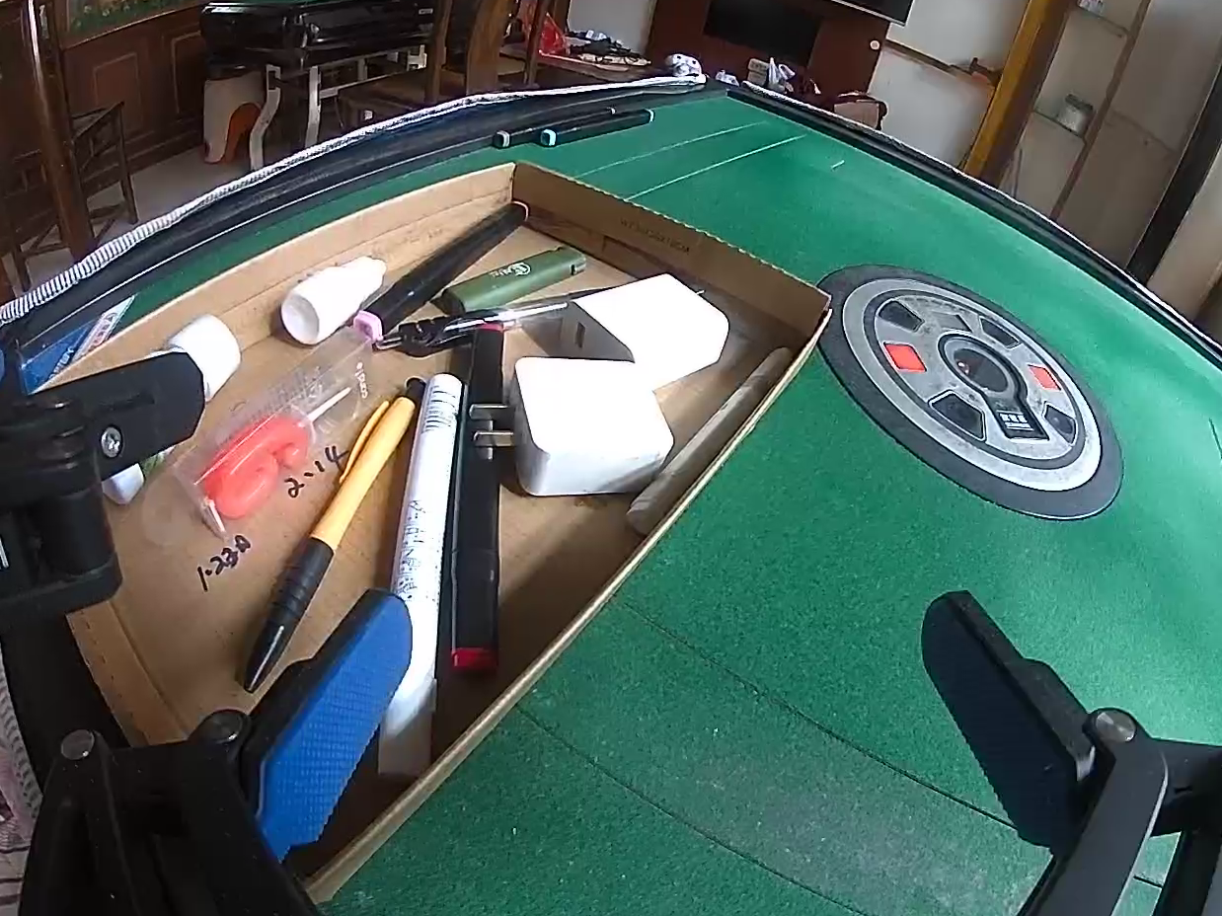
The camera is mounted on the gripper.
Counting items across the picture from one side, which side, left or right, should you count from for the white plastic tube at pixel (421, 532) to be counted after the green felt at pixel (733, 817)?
right
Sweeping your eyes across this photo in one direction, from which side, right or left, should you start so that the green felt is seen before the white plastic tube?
right
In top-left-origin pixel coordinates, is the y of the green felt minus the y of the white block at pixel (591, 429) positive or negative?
positive
